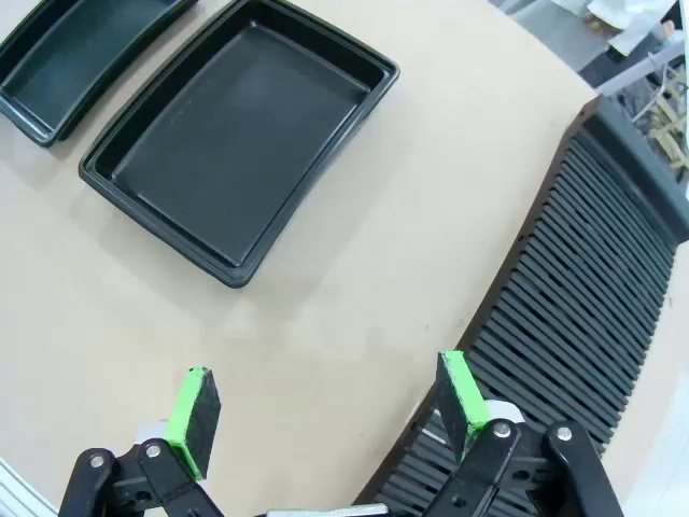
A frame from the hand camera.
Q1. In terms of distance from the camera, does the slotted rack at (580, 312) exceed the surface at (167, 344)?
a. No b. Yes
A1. b.

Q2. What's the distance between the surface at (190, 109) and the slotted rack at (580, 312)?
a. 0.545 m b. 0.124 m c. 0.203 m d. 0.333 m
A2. d.

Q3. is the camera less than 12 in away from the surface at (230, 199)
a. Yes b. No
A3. a.

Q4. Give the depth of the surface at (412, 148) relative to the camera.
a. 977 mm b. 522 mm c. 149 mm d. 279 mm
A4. d.

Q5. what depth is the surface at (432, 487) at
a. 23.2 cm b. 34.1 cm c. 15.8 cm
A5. a.

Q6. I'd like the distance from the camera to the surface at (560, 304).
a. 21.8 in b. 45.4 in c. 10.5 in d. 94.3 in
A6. c.

